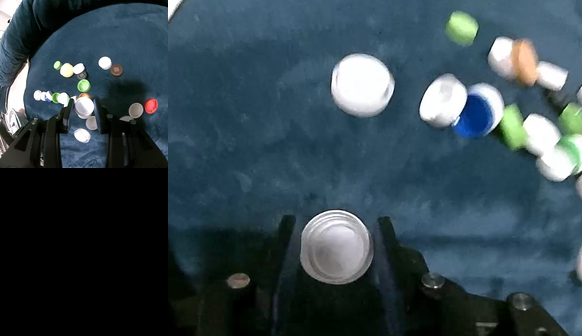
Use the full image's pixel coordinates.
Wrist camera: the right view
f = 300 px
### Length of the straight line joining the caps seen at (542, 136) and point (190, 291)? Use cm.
That's roughly 25.2 cm.

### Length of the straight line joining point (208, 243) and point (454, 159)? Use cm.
That's roughly 15.8 cm.

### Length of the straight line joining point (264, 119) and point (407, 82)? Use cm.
That's roughly 10.5 cm.

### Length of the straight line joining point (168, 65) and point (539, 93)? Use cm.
That's roughly 32.0 cm.

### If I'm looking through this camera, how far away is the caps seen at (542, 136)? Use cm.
That's 19.7 cm.

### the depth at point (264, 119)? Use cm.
About 17.6 cm from the camera.

